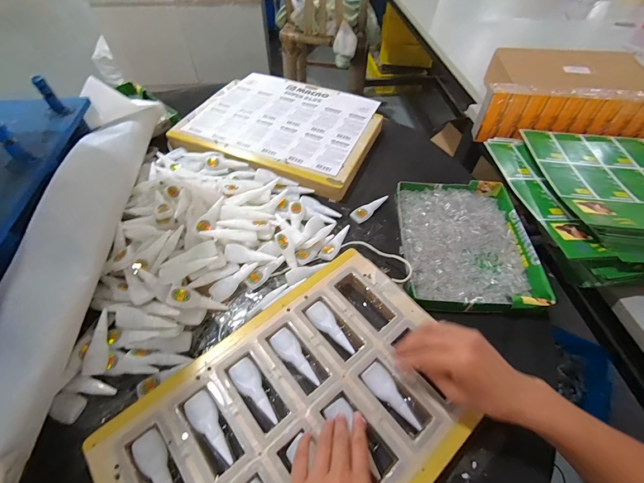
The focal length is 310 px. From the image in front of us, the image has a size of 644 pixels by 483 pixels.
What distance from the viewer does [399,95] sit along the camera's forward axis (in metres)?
2.34

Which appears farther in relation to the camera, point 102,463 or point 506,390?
point 102,463

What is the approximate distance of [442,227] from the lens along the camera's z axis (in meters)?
0.56

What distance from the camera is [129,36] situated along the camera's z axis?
78.24 inches

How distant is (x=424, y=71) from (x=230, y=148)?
2.07 m

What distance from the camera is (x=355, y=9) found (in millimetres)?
1491

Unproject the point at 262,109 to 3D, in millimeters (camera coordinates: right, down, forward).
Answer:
(-142, -314, 740)

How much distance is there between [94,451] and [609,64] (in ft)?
4.03

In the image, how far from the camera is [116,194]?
540 millimetres

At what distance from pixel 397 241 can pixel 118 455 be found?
480 millimetres

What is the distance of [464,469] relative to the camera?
1.208 feet

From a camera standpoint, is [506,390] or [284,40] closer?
[506,390]

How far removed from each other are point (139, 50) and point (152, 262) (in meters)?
2.24

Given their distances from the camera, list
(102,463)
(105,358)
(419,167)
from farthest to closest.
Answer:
(419,167) → (105,358) → (102,463)

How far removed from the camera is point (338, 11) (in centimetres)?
147.0

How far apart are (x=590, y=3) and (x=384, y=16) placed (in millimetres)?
1173

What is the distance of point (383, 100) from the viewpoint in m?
2.39

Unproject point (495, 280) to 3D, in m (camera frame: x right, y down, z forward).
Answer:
(0.284, 0.064, 0.512)

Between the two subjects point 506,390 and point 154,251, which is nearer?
point 506,390

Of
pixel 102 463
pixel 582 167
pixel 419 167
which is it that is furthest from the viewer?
pixel 419 167

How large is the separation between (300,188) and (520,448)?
0.52 metres

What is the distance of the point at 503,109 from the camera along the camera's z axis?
68.0cm

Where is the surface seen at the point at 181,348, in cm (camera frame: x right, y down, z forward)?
(-19.7, 15.0, 43.8)
